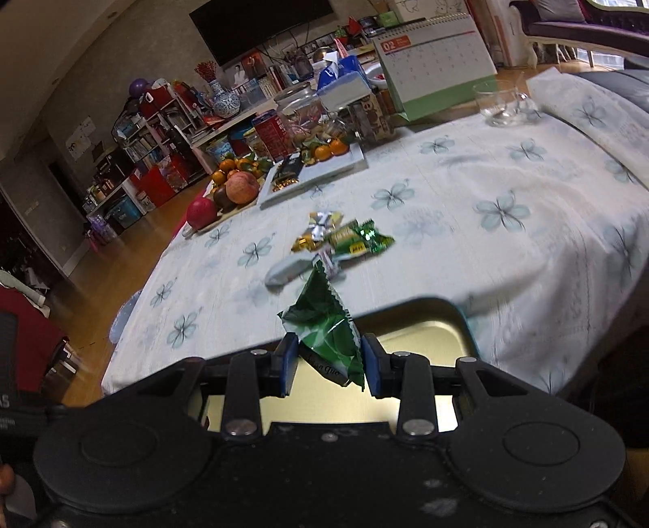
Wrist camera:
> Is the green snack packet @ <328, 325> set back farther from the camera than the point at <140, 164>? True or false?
false
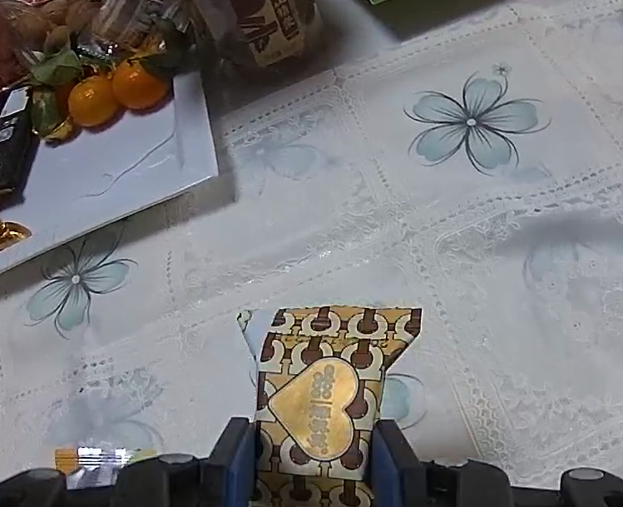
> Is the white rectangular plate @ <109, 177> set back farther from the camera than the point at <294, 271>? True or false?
true
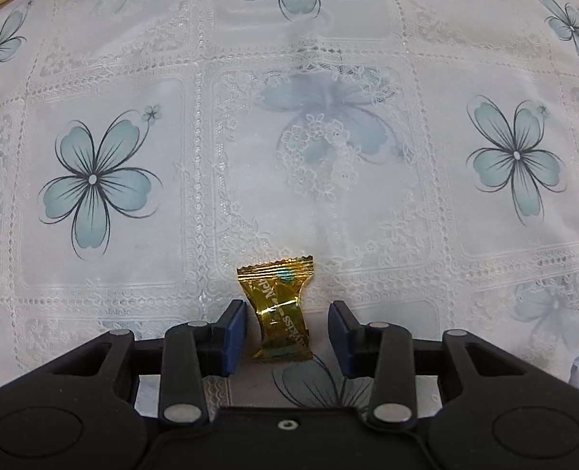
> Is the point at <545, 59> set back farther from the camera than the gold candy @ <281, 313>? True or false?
true
